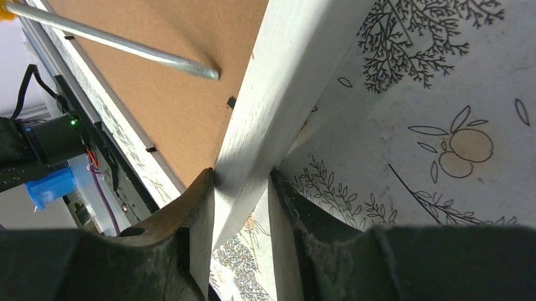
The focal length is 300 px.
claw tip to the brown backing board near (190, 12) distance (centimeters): 9
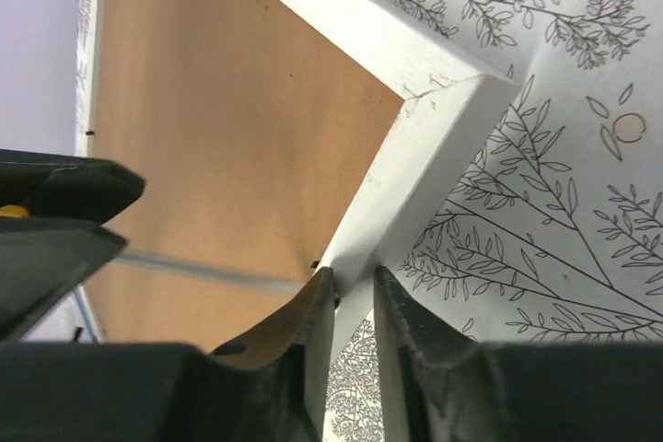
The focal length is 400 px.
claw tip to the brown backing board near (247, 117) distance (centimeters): 9
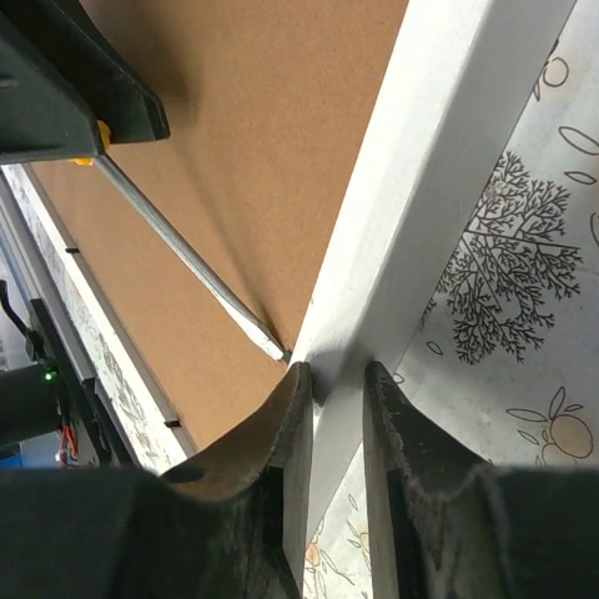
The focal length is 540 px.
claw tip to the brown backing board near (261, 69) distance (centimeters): 9
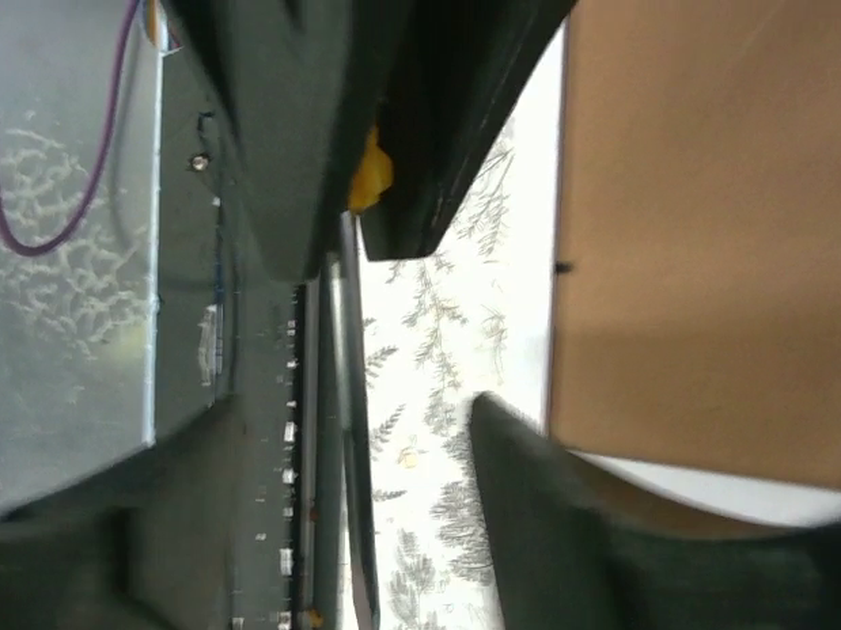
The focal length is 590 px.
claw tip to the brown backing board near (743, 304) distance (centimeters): 14
